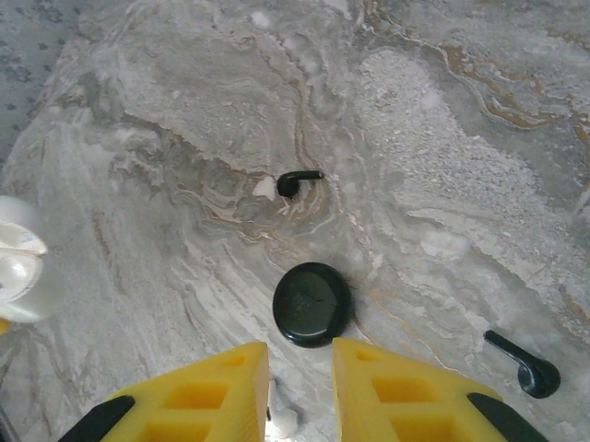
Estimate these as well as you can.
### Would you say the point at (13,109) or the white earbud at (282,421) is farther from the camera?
The point at (13,109), I'd say.

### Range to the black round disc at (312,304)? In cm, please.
Somewhere near 20.2 cm.

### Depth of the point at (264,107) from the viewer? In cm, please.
About 29.9 cm from the camera.

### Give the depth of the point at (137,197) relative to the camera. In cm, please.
Somewhere near 35.2 cm.

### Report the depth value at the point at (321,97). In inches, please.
Maybe 10.6 in.

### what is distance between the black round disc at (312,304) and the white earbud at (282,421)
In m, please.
approx 0.074 m

